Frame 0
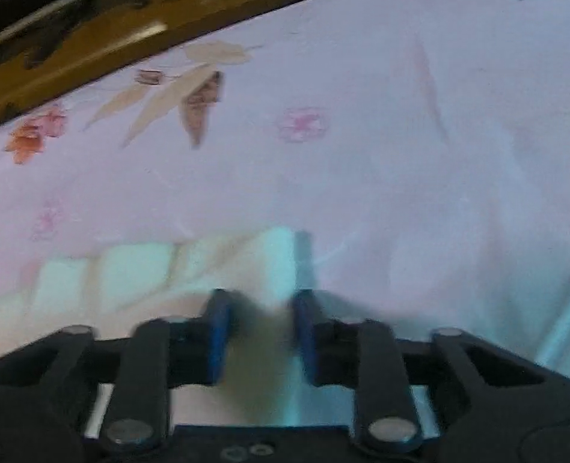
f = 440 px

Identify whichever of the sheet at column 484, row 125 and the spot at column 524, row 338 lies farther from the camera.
sheet at column 484, row 125
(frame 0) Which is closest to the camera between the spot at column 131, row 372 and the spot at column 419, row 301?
spot at column 131, row 372
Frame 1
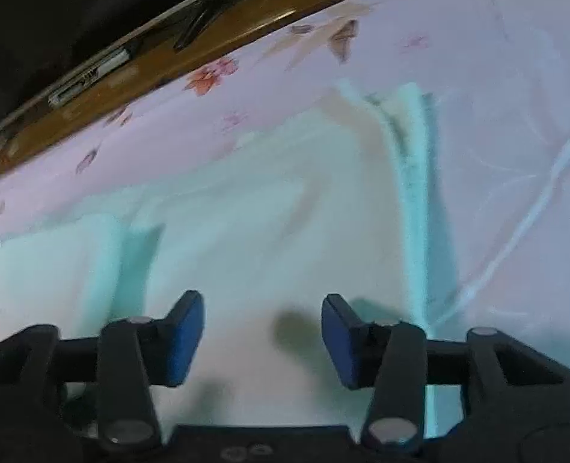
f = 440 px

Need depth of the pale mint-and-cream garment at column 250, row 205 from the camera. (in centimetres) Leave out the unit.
26.8
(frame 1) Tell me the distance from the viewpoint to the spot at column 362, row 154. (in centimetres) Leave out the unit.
24.4
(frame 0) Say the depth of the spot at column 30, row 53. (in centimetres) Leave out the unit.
67.2
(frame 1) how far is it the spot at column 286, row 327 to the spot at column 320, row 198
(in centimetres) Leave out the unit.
7.5
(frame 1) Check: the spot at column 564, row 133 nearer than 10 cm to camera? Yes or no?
No.
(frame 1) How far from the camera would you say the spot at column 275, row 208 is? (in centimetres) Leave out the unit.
25.5
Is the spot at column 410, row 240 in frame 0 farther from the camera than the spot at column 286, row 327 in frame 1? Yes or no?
No.
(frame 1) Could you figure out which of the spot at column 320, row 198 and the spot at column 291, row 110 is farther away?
spot at column 291, row 110
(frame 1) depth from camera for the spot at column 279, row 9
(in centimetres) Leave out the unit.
71.8
